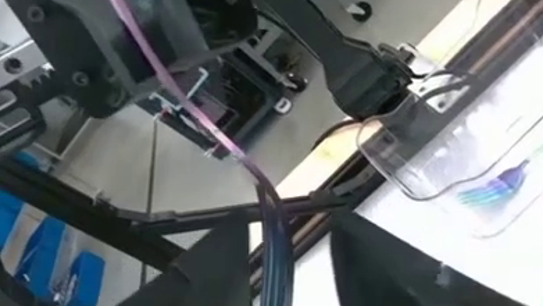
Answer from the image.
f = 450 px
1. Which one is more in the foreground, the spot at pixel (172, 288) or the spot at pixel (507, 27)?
The spot at pixel (172, 288)
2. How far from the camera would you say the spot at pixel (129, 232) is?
22.8 in
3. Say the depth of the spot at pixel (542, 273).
16.4 in
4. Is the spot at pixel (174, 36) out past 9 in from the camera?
Nope
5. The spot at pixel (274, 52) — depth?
123.1 in
